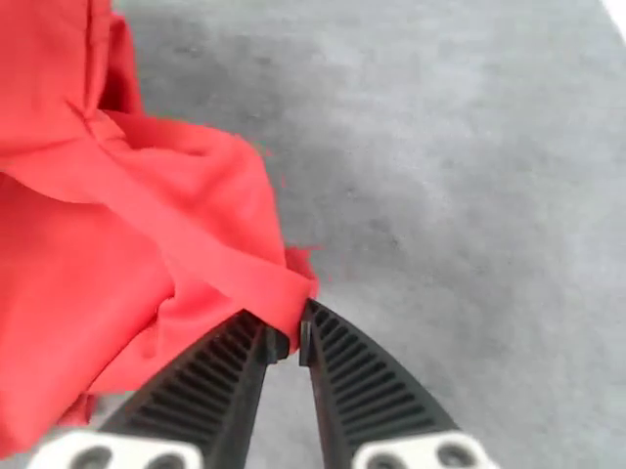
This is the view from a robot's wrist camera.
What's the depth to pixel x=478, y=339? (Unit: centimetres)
around 28.5 cm
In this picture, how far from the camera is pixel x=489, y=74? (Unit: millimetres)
around 270 mm
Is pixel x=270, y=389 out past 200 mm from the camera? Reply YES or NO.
YES
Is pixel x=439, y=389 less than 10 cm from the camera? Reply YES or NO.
NO
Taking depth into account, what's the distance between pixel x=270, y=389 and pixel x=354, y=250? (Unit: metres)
around 0.095 m
